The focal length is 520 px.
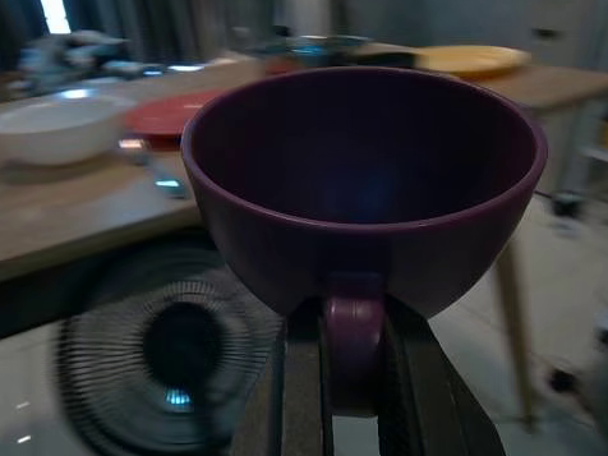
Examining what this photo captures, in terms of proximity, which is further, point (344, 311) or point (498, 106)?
point (498, 106)

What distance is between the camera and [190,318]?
25.26 inches

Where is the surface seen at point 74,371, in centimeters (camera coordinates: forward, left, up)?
(59.4, 27.1, -16.9)

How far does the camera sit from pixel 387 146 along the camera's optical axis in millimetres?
171

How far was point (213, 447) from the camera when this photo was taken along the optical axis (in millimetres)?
619

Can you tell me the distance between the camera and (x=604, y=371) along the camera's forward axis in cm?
92.5

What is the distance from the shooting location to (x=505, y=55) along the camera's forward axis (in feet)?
2.796

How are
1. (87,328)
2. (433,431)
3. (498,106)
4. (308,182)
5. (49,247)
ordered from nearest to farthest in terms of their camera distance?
1. (433,431)
2. (498,106)
3. (308,182)
4. (49,247)
5. (87,328)

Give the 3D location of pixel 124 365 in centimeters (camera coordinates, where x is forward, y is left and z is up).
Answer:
(61.7, 22.0, -16.9)

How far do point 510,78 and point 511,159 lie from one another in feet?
2.429

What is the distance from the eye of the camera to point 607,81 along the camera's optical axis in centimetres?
74.9

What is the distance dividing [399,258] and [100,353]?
595mm

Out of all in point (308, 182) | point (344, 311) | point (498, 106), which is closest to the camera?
point (344, 311)

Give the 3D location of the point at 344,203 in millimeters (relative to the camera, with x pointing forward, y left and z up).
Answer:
(181, -14, 8)

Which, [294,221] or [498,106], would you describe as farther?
[498,106]

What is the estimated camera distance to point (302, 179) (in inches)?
6.90

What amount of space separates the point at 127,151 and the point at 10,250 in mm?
214

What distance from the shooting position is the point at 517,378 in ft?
3.066

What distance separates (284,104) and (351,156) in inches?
1.15

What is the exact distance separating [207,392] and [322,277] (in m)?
0.578

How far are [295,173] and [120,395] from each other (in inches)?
21.04

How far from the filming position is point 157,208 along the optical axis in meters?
0.435
